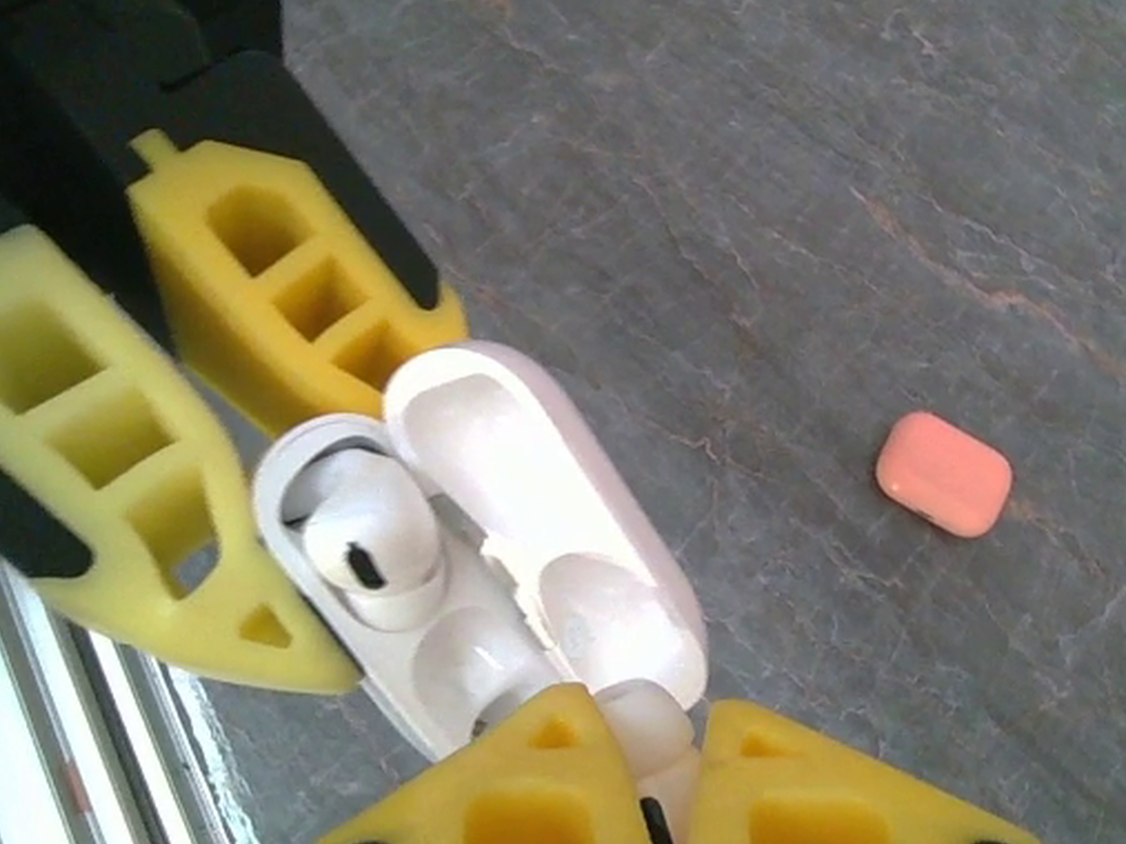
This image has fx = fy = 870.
Q: Which object has the greater depth, the pink pebble-shaped case or the seated earbud seen at (358,538)?
a: the seated earbud b: the pink pebble-shaped case
A: b
Q: What distance is the grey table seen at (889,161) from the camera at?
a: 47.2 centimetres b: 22.3 centimetres c: 10.5 centimetres d: 100.0 centimetres
A: a
Q: Report the depth value at the held earbud seen at (649,734).
a: 8.4 centimetres b: 79.0 centimetres c: 17.8 centimetres d: 37.4 centimetres
A: a
Q: For a two-finger grasp, how wide is the pink pebble-shaped case?
a: 9.8 centimetres b: 6.0 centimetres c: 15.8 centimetres d: 3.7 centimetres
A: b
